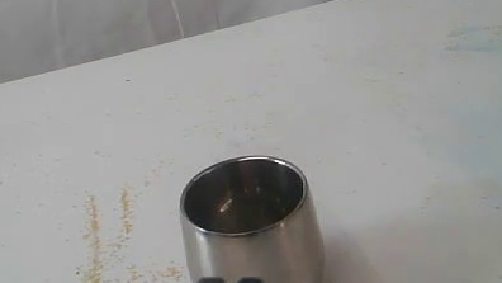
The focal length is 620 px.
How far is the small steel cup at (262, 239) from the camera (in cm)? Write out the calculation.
True size ~ 7.1 cm
Edges: (185, 252), (319, 231)
Apparent size = sqrt((319 - 185)**2 + (252 - 231)**2) = 136 px
Distance from the camera = focal length * true size / apparent size = 620 * 7.1 / 136 = 32.4 cm
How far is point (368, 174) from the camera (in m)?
0.432
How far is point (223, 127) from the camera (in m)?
0.524
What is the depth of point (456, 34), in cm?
59.6
